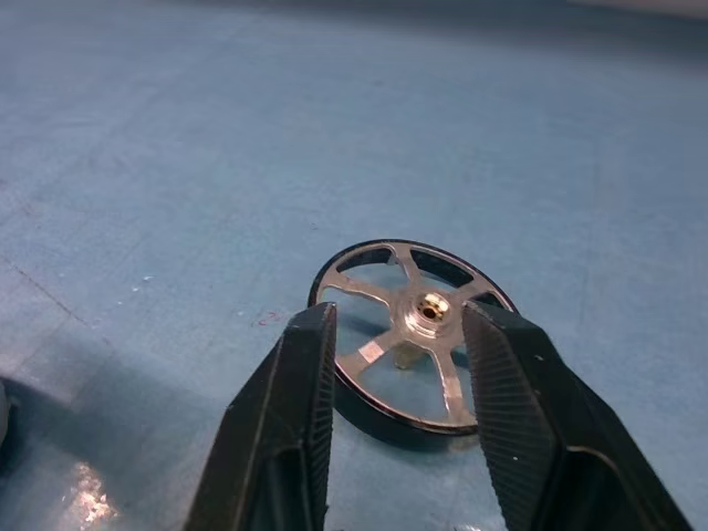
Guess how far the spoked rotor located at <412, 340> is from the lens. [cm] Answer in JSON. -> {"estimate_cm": 15.6}
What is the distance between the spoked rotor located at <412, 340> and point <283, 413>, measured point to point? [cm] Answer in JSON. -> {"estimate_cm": 9.6}
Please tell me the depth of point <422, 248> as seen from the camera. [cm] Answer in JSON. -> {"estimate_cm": 18.9}
